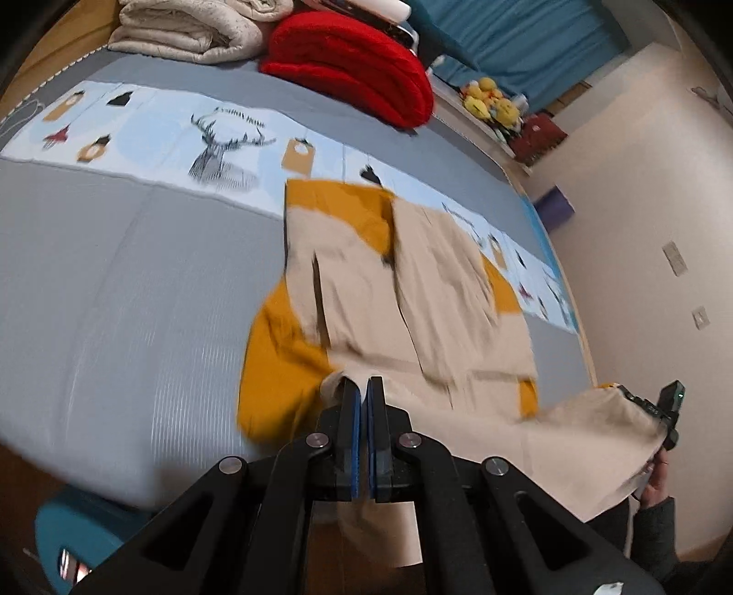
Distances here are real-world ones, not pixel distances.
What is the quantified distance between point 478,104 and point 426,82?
2.317 ft

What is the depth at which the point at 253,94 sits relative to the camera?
49.3 centimetres

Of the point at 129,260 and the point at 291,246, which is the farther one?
the point at 291,246

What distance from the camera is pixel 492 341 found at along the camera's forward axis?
0.491 meters

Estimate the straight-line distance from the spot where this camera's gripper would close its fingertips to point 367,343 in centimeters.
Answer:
22.7

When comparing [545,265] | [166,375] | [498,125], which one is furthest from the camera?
[498,125]

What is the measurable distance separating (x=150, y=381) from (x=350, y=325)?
0.805 feet

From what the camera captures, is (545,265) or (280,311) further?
(545,265)

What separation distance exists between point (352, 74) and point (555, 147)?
4.367 ft

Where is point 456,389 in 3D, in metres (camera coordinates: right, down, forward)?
(0.141, 0.122, 0.409)

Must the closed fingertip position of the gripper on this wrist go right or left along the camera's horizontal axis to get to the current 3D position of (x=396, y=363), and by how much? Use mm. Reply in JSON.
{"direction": "right", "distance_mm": 43}

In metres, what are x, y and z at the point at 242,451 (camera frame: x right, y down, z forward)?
(-0.125, 0.144, 0.243)

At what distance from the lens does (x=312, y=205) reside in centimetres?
41.0

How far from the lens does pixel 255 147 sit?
1.404 feet

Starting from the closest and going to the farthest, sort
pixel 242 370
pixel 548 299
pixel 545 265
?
1. pixel 242 370
2. pixel 548 299
3. pixel 545 265

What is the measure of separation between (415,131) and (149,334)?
1.046 metres

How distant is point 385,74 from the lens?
604 mm

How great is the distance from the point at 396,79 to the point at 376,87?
0.226 ft

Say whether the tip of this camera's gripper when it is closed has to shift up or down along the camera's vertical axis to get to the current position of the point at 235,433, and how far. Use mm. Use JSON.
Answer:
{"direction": "down", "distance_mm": 91}

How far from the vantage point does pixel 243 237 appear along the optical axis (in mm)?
346

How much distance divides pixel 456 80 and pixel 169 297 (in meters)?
2.144

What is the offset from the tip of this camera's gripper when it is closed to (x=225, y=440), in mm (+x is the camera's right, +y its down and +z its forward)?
(-141, 97, 107)

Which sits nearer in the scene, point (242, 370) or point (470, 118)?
point (242, 370)

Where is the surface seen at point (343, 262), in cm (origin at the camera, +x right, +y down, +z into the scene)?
(-3.0, -6.7, 39.0)

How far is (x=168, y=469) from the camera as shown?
0.191 meters

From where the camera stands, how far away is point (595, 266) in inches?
45.57

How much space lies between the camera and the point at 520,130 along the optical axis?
4.152 ft
